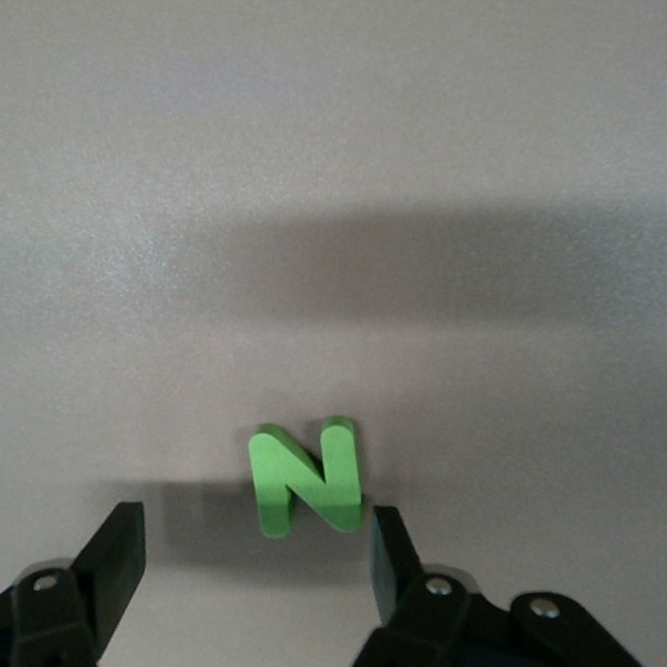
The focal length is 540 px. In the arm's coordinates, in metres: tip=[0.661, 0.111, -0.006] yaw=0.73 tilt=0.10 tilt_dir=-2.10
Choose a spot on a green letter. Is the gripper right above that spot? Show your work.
Green letter: at (284, 471)
Spot straight below the gripper: (256, 543)
Gap right in the picture ≈ 0.010 m
Gap up in the picture ≈ 0.026 m
Picture right, in the arm's axes = (cos(yaw), sin(yaw)) = (cos(0.73), sin(0.73)) = (0.745, 0.667)
Picture up, in the arm's axes = (-sin(yaw), cos(yaw)) = (-0.667, 0.745)
Move = gap right × picture right + gap up × picture up = 0.010 × (0.745, 0.667) + 0.026 × (-0.667, 0.745) = (-0.010, 0.026) m
Target = tip + move = (0.661, 0.111) + (-0.010, 0.026) = (0.651, 0.137) m
Length of the move = √((-0.010)² + 0.026²) = 0.028 m
Lined up (within 0.02 m)? 0.028 ≥ 0.02, so no
